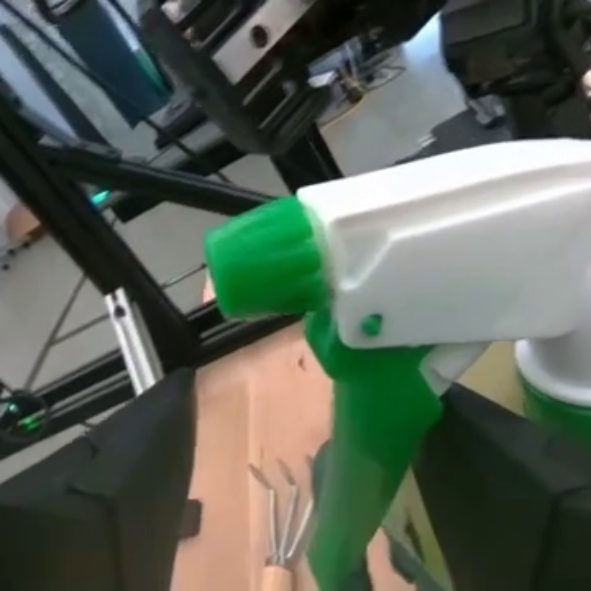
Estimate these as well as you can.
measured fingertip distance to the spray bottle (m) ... 0.052
